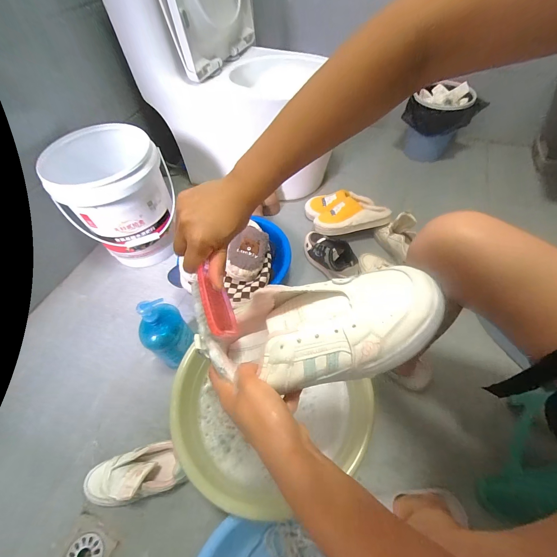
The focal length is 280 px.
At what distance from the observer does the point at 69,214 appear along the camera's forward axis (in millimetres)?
774

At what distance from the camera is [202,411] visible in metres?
0.627

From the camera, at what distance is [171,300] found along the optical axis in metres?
0.886

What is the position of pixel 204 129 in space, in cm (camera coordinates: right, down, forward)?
(-26.9, -54.4, 103.1)

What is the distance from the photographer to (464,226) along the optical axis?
1.319 ft

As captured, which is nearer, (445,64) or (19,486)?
(445,64)

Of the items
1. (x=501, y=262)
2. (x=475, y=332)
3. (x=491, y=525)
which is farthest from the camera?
(x=475, y=332)

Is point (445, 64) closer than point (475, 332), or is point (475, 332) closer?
point (445, 64)

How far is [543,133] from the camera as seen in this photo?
1065 mm

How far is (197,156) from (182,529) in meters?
1.152

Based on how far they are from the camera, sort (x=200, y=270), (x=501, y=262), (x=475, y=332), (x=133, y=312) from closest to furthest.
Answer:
(x=200, y=270) → (x=501, y=262) → (x=475, y=332) → (x=133, y=312)

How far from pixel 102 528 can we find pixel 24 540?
14.4 centimetres

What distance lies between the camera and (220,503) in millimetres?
473

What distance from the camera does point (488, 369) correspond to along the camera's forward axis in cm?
71.3

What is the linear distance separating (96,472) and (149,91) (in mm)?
1077

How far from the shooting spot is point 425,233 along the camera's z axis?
43.0cm

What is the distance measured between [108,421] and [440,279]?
0.791 meters

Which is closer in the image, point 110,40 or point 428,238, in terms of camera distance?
point 428,238

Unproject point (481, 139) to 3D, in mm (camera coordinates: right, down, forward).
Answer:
(863, -592, 1198)

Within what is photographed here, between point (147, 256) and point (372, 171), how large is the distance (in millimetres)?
989

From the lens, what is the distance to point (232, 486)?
0.517 m

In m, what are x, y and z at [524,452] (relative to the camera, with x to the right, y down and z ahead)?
(0.500, 0.354, 0.573)

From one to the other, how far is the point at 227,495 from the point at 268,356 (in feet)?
1.244
